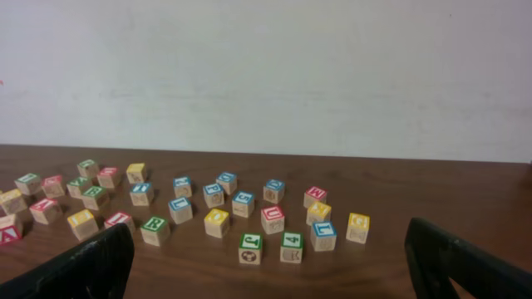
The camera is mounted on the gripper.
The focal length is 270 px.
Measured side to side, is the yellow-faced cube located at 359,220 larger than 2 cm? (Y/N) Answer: Y
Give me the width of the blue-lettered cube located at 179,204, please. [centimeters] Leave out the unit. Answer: 3.6
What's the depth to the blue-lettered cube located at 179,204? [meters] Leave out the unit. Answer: 0.454
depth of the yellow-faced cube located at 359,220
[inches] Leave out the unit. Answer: 16.5
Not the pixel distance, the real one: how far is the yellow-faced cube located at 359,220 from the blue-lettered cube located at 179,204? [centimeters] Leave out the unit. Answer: 29.3
